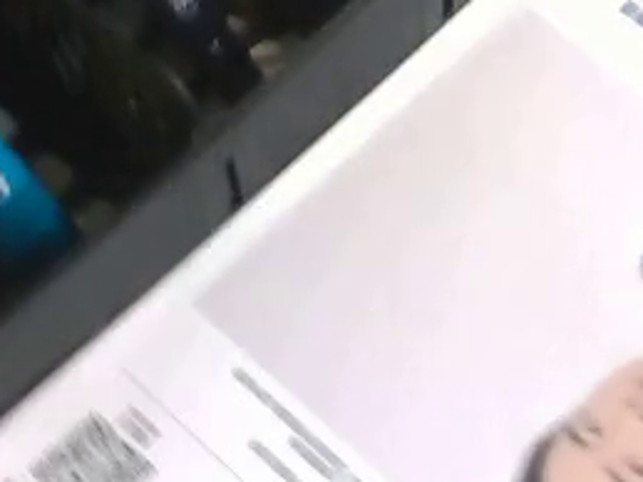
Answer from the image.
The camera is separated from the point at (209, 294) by 40.5 cm.
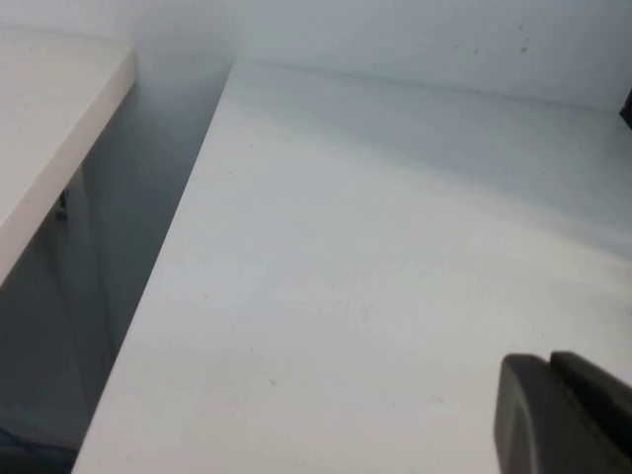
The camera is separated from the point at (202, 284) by 34.2 cm.
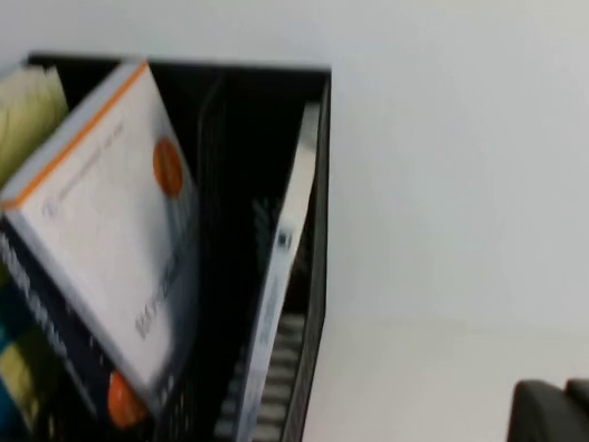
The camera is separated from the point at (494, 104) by 55.6 cm.
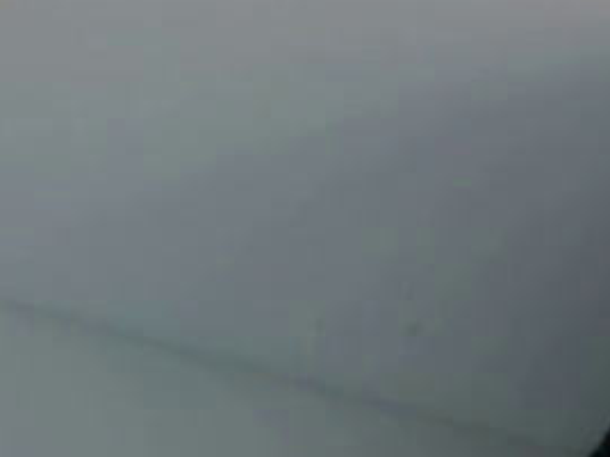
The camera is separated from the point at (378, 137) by 59.1 cm.
